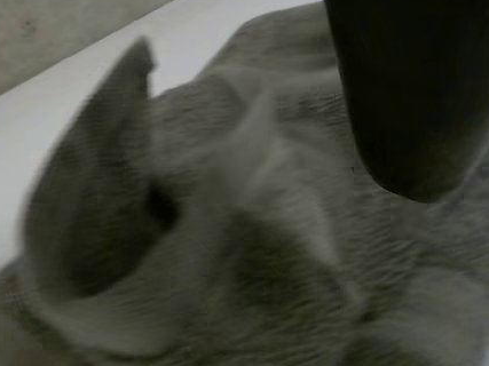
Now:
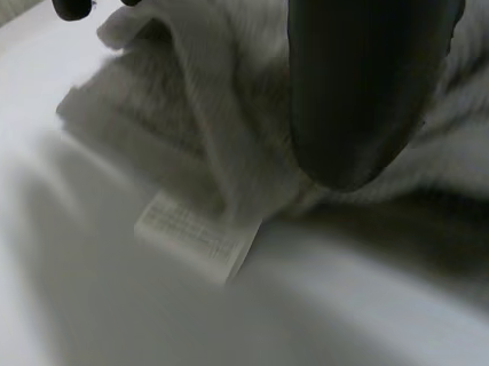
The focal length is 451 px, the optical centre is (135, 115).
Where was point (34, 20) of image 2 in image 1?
out of view
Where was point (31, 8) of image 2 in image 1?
out of view
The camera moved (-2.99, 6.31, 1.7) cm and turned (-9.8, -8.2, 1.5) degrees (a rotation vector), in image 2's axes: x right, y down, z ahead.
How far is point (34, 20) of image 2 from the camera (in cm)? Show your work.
Same point in image 1: out of view, so can't triangulate
Depth ≈ 55.7 cm
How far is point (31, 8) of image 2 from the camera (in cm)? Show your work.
Same point in image 1: out of view, so can't triangulate
Depth ≈ 63.6 cm
